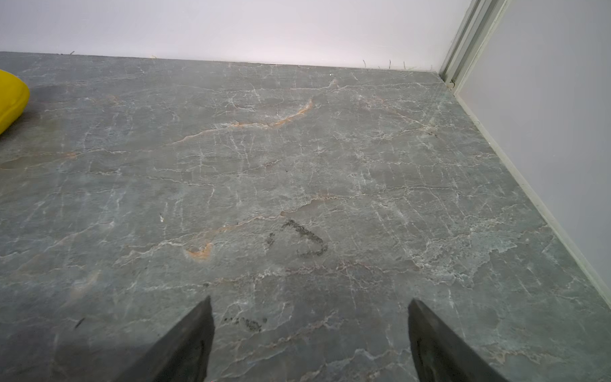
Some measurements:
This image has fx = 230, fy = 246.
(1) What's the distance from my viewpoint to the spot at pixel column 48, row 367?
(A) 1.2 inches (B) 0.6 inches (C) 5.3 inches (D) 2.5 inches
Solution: C
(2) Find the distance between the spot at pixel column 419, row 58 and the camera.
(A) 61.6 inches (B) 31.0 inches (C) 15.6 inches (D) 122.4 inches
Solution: C
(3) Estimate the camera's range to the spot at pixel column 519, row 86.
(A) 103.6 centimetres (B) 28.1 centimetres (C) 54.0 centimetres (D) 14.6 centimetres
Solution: B
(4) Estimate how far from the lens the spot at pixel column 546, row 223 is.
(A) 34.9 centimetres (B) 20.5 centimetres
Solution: B
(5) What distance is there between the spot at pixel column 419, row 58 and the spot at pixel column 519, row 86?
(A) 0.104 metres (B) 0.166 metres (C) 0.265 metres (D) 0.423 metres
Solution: B
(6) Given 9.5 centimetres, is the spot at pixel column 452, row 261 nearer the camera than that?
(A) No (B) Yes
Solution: A
